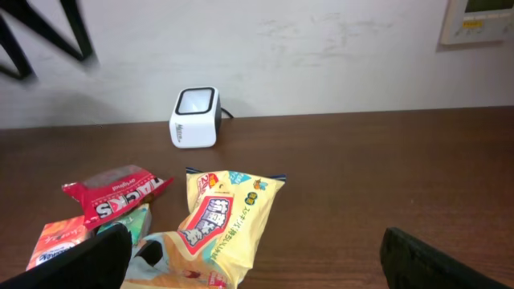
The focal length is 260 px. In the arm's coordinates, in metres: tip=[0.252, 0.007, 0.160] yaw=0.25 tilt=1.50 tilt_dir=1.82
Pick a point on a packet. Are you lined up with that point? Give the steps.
Packet: at (197, 257)
Spot straight below the gripper: below the image
Gap right in the image ~ -0.067 m
Gap up in the image ~ 0.099 m
Image right, in the arm's axes = (cos(yaw), sin(yaw)) = (cos(0.25), sin(0.25)) = (0.969, 0.247)
Image up, in the arm's axes = (-sin(yaw), cos(yaw)) = (-0.247, 0.969)
Move = gap right * image right + gap up * image up = -0.067 * (0.969, 0.247) + 0.099 * (-0.247, 0.969) = (-0.089, 0.079) m
Goal = tip + move = (0.252, 0.007) + (-0.089, 0.079) = (0.163, 0.086) m
Length of the move = sqrt((-0.089)**2 + 0.079**2) = 0.119 m
Lined up (within 0.02 m)? 0.119 >= 0.02, so no
